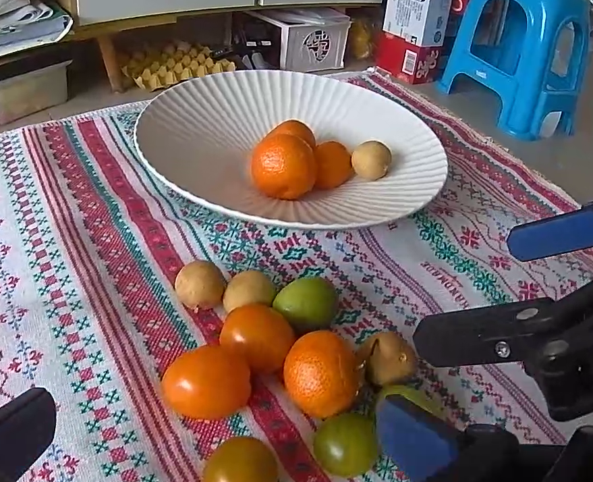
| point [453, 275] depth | 30.2 centimetres. |
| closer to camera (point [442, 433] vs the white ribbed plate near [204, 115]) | Point [442, 433]. |
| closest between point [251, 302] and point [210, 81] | Point [251, 302]. |
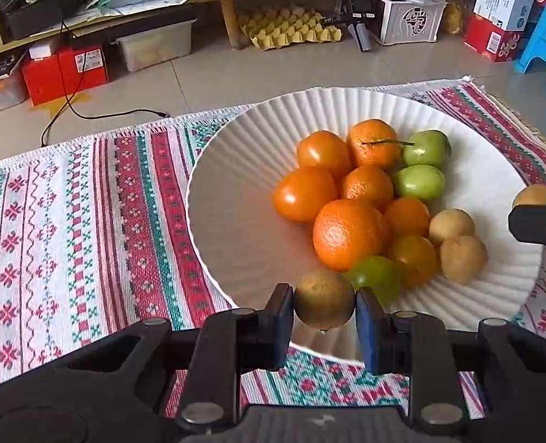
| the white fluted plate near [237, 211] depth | 23.2 centimetres. |
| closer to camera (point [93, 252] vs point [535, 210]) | Point [535, 210]. |
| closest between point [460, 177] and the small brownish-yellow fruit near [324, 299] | The small brownish-yellow fruit near [324, 299]. |
